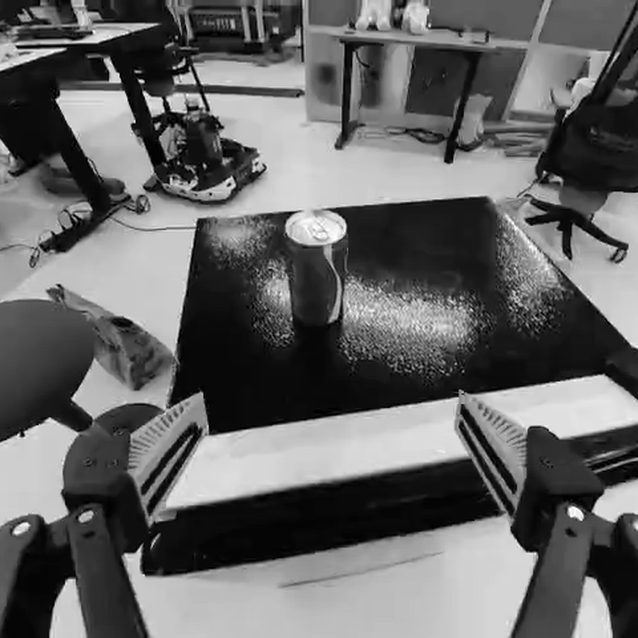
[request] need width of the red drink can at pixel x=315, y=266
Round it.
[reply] ~6 cm.
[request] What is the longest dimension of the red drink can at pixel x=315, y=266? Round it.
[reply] ~12 cm.
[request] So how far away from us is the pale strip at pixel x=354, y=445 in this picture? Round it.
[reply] ~26 cm.
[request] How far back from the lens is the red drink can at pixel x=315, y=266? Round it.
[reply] ~29 cm.
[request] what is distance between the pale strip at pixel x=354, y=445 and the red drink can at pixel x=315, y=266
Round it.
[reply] ~16 cm.
